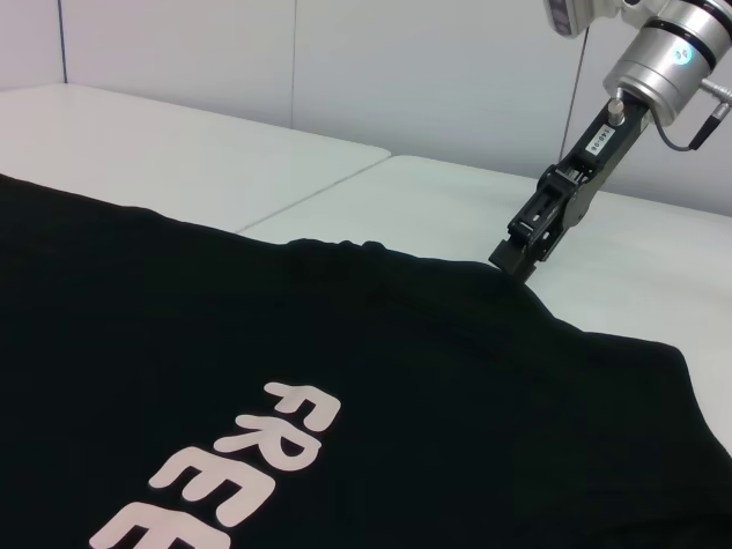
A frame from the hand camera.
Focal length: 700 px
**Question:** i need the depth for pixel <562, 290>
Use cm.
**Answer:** 55.5

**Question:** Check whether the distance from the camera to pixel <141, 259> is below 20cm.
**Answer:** no

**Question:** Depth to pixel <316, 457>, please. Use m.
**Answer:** 0.342

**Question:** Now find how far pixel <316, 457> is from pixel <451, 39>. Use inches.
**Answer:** 24.6

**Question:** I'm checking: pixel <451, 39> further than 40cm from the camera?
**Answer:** yes

